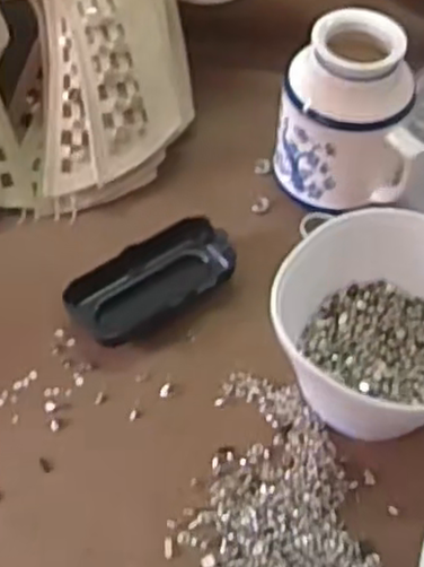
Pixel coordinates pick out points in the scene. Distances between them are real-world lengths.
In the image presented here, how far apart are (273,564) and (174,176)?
0.293m

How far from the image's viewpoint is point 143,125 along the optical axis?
1.789 feet

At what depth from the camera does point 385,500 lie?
0.436 m

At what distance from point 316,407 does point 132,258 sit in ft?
0.511

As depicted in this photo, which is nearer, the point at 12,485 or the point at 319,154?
the point at 12,485

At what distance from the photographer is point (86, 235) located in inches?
21.51

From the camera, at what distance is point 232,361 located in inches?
19.16

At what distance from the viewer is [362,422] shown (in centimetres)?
45.3

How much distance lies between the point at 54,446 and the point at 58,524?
47mm

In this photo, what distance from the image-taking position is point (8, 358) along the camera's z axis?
48.8 cm

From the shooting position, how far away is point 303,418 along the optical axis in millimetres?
461

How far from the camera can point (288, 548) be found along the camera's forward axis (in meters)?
0.416

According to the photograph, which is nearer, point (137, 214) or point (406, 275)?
point (406, 275)

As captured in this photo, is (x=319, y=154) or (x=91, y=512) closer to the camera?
(x=91, y=512)

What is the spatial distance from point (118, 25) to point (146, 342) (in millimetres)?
214

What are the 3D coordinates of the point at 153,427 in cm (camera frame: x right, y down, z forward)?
(-3.5, 8.6, 46.2)

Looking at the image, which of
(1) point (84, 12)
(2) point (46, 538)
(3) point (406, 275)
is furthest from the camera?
(1) point (84, 12)

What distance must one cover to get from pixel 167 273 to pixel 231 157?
0.396 ft

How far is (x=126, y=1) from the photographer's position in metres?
0.537

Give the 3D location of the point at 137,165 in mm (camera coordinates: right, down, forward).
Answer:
(-51, -80, 545)

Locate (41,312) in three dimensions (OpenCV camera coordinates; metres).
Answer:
(-0.110, 0.019, 0.508)

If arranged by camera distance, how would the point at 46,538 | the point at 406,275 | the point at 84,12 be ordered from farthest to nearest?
the point at 84,12
the point at 406,275
the point at 46,538

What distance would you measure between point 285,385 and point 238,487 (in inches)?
2.79
